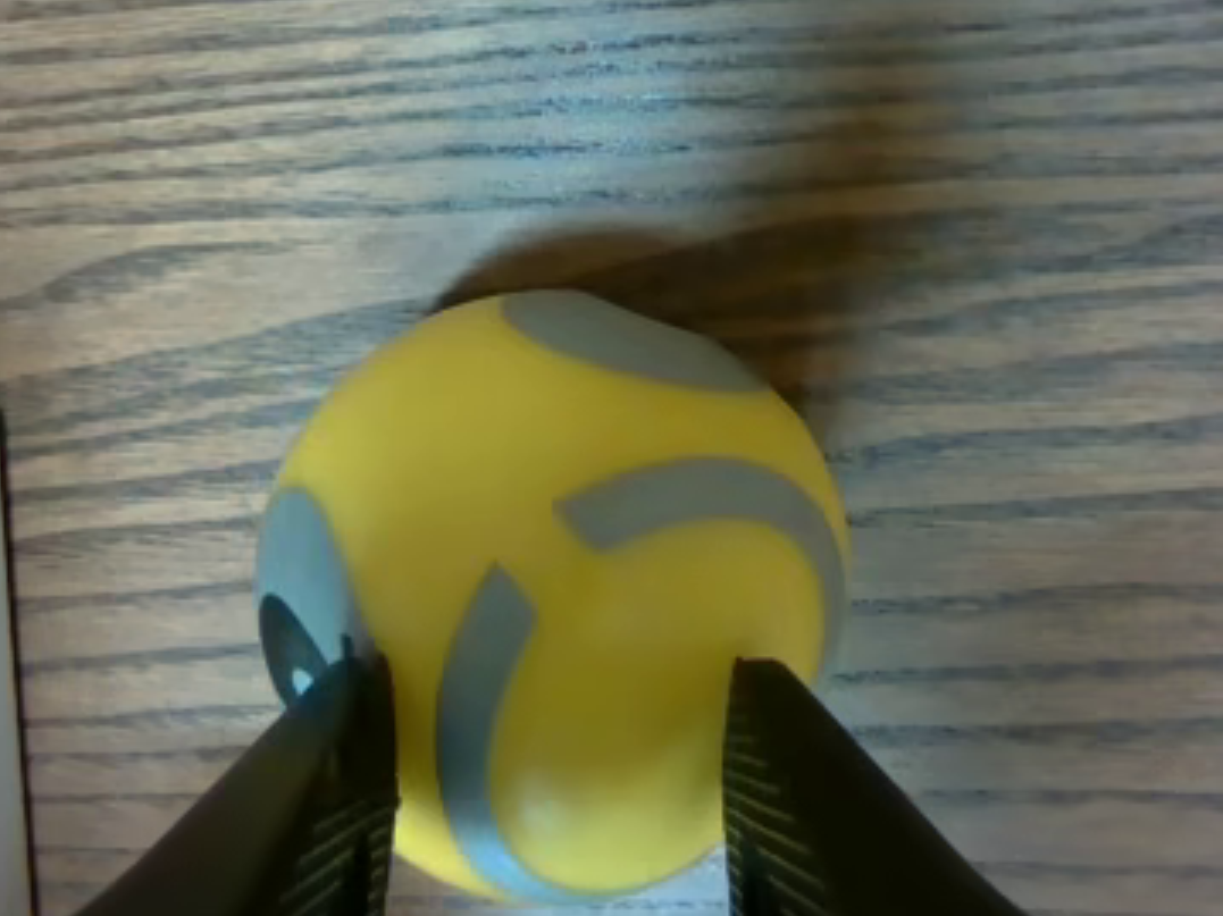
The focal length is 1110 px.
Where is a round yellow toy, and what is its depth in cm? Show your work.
Position in the image: (556, 526)
Endpoints: (396, 824), (693, 335)
Span in the image = √((693 − 396)² + (824 − 335)²) = 572 px
Real span ≈ 5.3 cm
Distance = focal length × real span ÷ span in the image = 1110 × 5.3 ÷ 572 = 10.3 cm
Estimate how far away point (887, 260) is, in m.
0.13
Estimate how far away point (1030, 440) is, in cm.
12.8
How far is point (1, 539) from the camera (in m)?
0.16
